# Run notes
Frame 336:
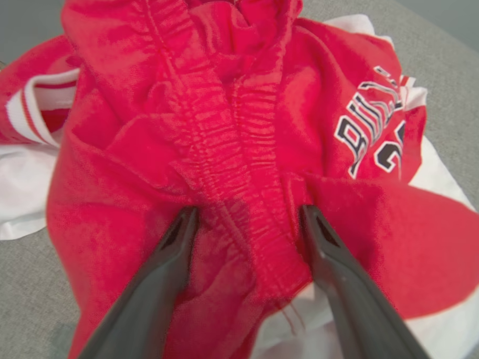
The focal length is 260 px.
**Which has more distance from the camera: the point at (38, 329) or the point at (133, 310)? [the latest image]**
It's the point at (38, 329).

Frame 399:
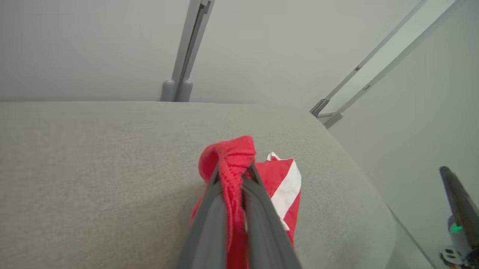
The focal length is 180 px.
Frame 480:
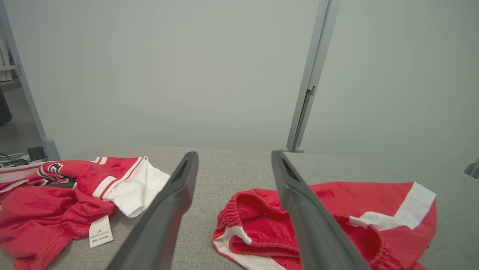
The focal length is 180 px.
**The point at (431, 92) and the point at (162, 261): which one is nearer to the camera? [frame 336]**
It looks like the point at (162, 261) is nearer.

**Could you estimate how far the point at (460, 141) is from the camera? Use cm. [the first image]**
About 19.2 centimetres from the camera.

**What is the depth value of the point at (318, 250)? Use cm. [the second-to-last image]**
Roughly 31.4 centimetres.

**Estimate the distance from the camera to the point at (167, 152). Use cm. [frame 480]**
Estimated at 43.7 centimetres.

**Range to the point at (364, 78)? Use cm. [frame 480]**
The camera is 69.3 centimetres from the point at (364, 78).

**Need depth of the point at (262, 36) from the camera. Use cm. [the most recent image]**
Around 60.9 centimetres.

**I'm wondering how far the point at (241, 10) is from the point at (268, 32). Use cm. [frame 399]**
~14.3 centimetres

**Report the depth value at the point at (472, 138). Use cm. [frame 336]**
Roughly 19.5 centimetres.

